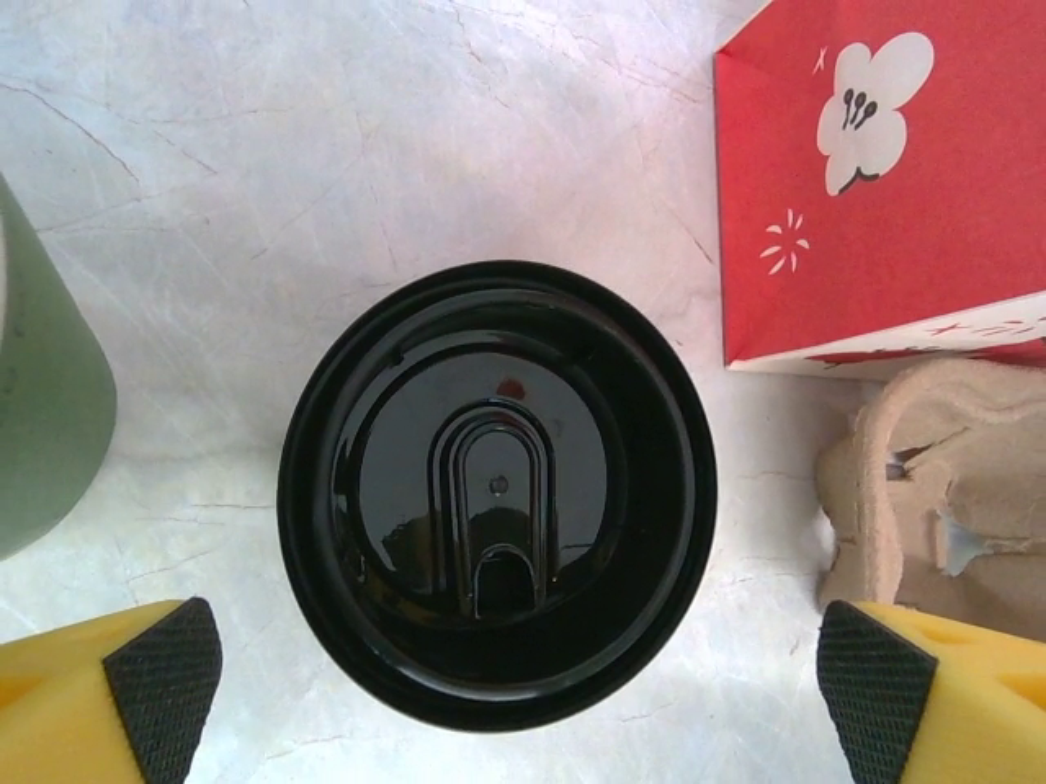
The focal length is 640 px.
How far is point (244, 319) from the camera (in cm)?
15.6
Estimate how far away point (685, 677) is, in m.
0.189
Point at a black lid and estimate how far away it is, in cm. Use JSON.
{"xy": [499, 464], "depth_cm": 13.8}
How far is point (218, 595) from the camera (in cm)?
14.7
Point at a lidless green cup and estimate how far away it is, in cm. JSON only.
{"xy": [56, 376], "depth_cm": 8.5}
